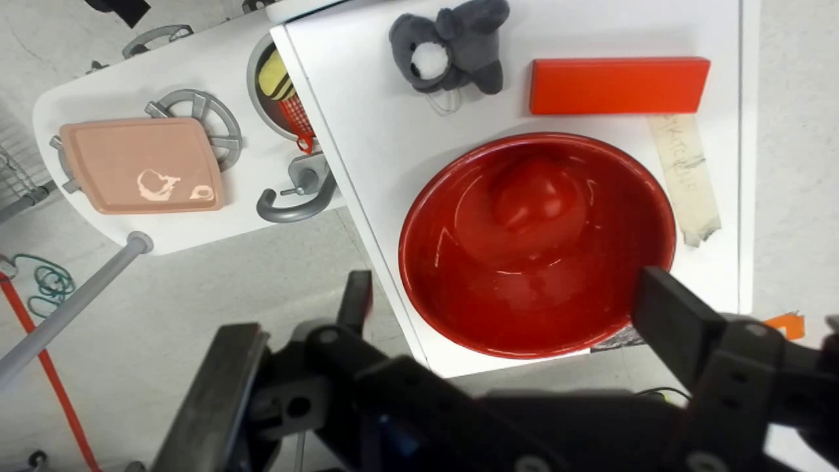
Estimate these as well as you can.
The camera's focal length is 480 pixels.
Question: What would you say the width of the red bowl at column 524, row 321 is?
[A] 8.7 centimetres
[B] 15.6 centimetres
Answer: [B] 15.6 centimetres

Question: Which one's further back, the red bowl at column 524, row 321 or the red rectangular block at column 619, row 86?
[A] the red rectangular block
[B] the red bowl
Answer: [B] the red bowl

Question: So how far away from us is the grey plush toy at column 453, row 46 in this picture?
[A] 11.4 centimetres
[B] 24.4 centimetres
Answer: [B] 24.4 centimetres

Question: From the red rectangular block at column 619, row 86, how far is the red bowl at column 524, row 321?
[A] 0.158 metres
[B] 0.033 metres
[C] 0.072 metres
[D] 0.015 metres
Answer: [A] 0.158 metres

